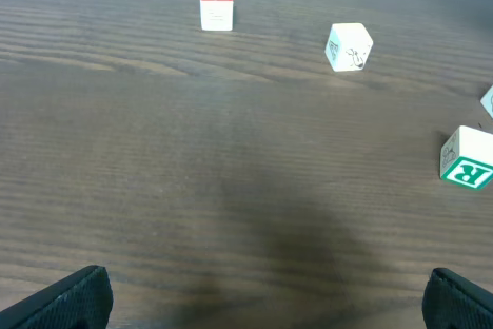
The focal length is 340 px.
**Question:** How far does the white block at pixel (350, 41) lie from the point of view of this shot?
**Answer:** Approximately 0.296 m.

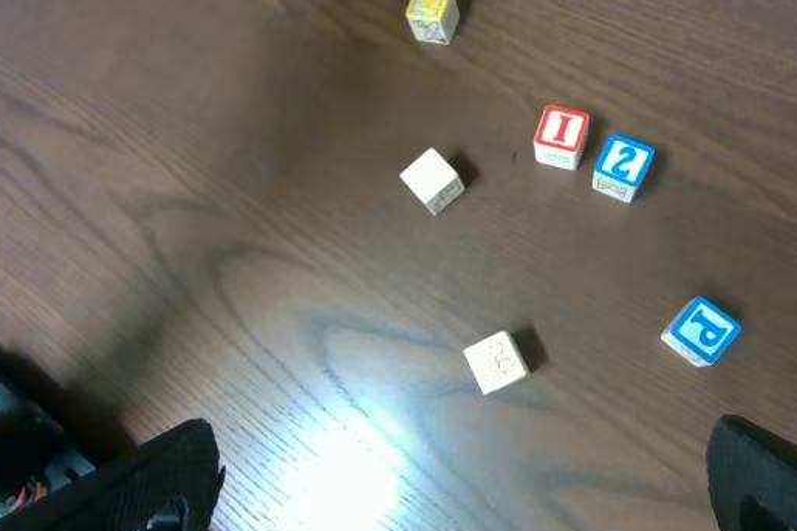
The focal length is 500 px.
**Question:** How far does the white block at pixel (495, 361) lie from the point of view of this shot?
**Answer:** Approximately 0.312 m.

